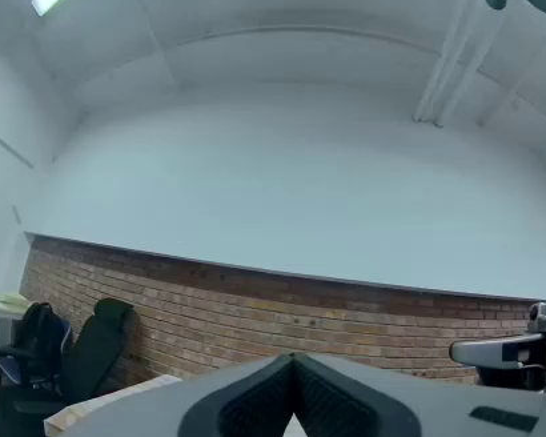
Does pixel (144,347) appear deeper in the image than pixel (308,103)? no
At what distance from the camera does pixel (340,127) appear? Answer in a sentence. In camera coordinates, pixel (340,127) has a depth of 140 cm.
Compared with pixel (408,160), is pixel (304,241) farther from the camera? no
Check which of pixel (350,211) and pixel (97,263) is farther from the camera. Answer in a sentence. Checking pixel (350,211) against pixel (97,263), the farther from the camera turns out to be pixel (97,263).
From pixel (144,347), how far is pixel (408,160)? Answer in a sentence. Taking depth into account, pixel (144,347) and pixel (408,160) are 206 cm apart.
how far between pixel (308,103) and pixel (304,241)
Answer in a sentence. The real-world distance between pixel (308,103) and pixel (304,241) is approximately 120 cm.
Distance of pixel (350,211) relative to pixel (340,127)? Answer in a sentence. Pixel (340,127) and pixel (350,211) sit about 71 cm from each other.
